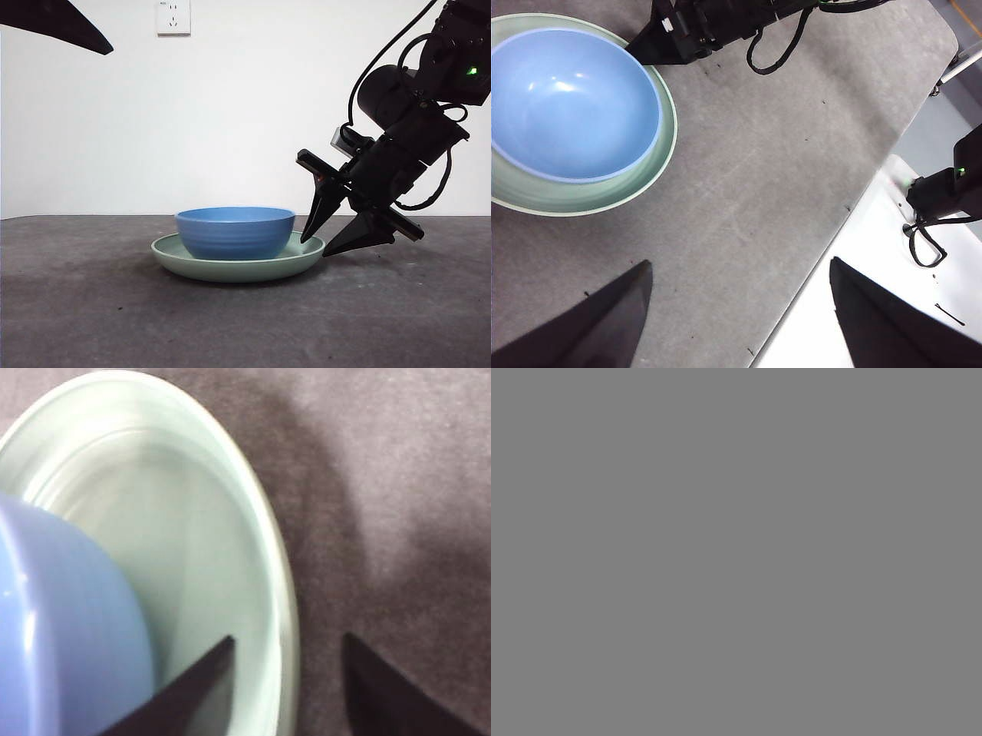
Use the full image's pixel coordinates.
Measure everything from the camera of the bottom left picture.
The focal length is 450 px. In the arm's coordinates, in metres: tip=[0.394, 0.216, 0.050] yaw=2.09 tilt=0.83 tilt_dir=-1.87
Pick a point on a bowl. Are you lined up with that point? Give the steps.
Bowl: at (39, 644)
Going straight down, the gripper lands at: (290, 649)
Error right in the image ≈ -0.032 m
Error up in the image ≈ 0.001 m
Image right, in the arm's axes = (cos(yaw), sin(yaw)) = (cos(2.09), sin(2.09)) = (-0.496, 0.868)
Image up, in the arm's axes = (-sin(yaw), cos(yaw)) = (-0.868, -0.496)
Move = error right × image right + error up × image up = -0.032 × (-0.496, 0.868) + 0.001 × (-0.868, -0.496) = (0.015, -0.028) m
Target = tip + move = (0.394, 0.216) + (0.015, -0.028) = (0.409, 0.188) m
Distance to move = √(0.015² + (-0.028)²) = 0.032 m
Lined up (within 0.02 m)? 0.032 ≥ 0.02, so no
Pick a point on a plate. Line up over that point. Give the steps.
Plate: at (189, 532)
Going straight down, the gripper lands at: (290, 649)
Error right in the image ≈ -0.046 m
Error up in the image ≈ 0.038 m
Image right, in the arm's axes = (cos(yaw), sin(yaw)) = (cos(2.09), sin(2.09)) = (-0.496, 0.868)
Image up, in the arm's axes = (-sin(yaw), cos(yaw)) = (-0.868, -0.496)
Move = error right × image right + error up × image up = -0.046 × (-0.496, 0.868) + 0.038 × (-0.868, -0.496) = (-0.010, -0.059) m
Target = tip + move = (0.394, 0.216) + (-0.010, -0.059) = (0.384, 0.157) m
Distance to move = √((-0.010)² + (-0.059)²) = 0.060 m
Lined up to begin with (within 0.02 m)? 0.060 ≥ 0.02, so no
